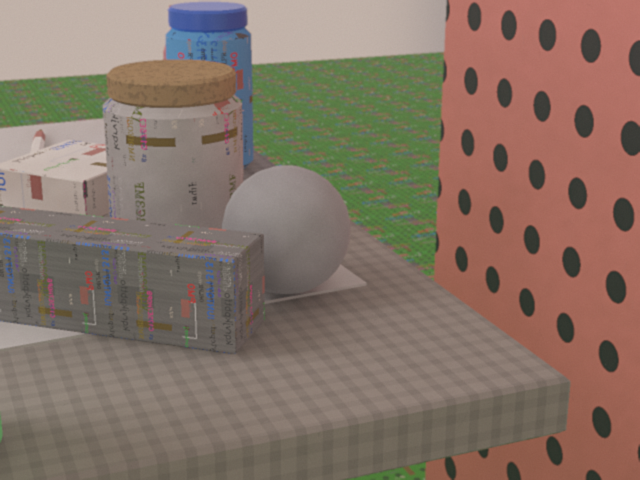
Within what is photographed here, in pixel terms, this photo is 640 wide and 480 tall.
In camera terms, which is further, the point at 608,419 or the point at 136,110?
the point at 608,419

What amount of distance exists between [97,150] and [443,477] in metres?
0.576

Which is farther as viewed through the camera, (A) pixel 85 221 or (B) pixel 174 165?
(B) pixel 174 165

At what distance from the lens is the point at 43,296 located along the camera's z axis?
0.507m

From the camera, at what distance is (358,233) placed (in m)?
0.652

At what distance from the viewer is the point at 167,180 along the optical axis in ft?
1.944

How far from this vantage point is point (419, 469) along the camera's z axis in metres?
1.777

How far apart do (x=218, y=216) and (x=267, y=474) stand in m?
0.219

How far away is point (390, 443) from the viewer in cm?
44.3

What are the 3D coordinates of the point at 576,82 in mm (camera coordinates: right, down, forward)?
(198, -121, 816)

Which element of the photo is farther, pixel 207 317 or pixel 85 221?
pixel 85 221

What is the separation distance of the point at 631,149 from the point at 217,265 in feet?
1.328

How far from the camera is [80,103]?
14.738ft

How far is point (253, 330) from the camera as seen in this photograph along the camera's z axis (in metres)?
0.506

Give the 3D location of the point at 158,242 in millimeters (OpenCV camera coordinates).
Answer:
(-75, 1, 493)

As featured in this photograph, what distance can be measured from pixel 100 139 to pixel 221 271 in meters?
0.427

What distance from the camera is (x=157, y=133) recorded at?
584mm
